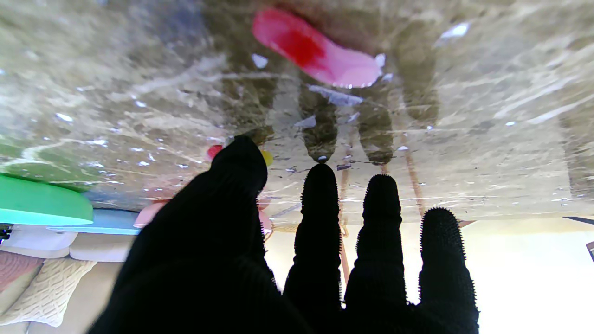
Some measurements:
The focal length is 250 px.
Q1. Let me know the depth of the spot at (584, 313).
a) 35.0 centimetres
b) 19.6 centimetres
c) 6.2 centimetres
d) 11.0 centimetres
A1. a

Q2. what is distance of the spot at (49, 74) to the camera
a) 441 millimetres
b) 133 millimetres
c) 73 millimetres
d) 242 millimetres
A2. c

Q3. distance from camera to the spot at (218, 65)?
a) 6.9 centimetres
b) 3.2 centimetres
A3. a

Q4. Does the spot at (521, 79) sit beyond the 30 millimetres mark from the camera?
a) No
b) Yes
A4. b

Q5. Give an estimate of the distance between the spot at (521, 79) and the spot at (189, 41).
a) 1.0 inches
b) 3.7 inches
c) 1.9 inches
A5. b

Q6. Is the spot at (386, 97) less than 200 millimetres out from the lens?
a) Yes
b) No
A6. a

